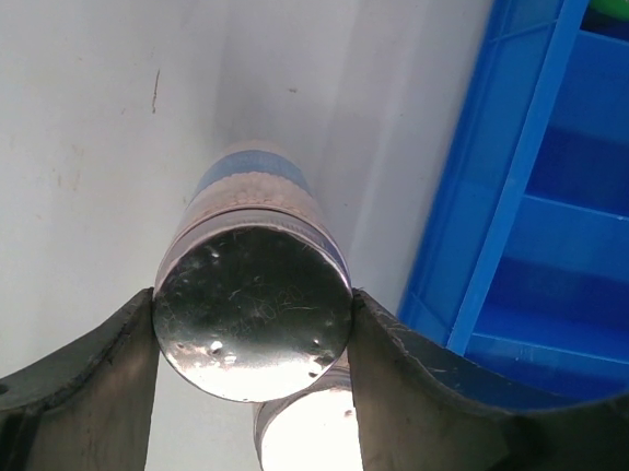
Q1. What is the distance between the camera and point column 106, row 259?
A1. 0.30 m.

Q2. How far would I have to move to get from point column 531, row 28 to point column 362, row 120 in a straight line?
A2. 0.10 m.

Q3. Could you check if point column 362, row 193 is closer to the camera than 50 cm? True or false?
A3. True.

